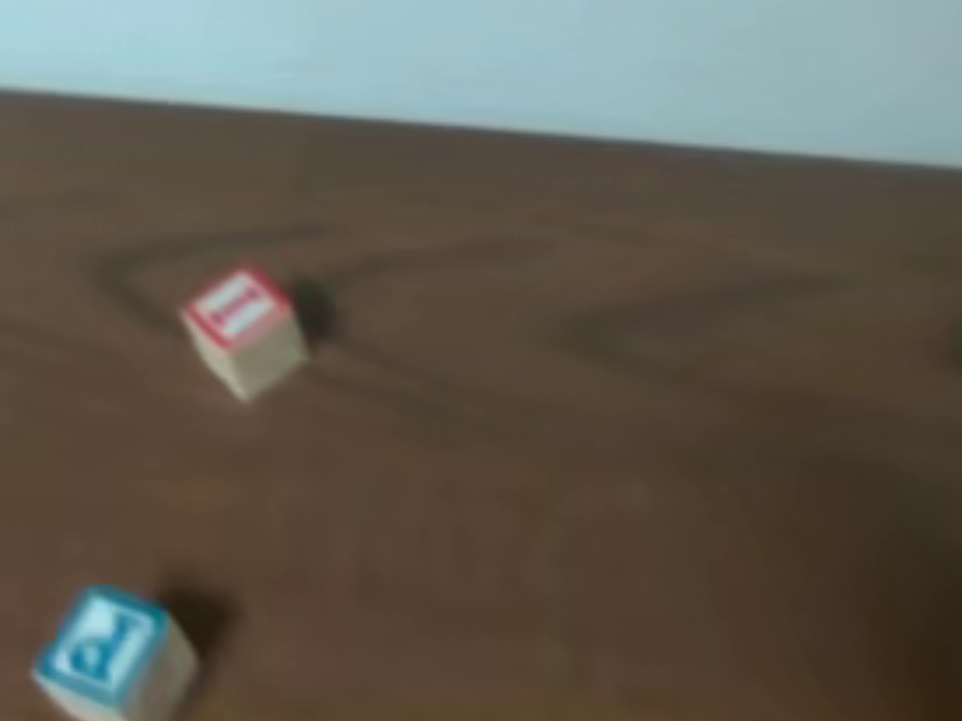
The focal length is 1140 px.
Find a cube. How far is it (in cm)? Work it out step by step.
Location: (120, 663)
Edge pixels: (59, 630), (179, 696)
Span in pixels = √((179 − 59)² + (696 − 630)²) = 137 px
True span ≈ 3.9 cm
Depth = focal length × true span / span in pixels = 1140 × 3.9 / 137 = 32.5 cm
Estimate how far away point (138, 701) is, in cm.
31.7
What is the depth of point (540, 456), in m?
0.384
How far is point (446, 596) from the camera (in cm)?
35.2
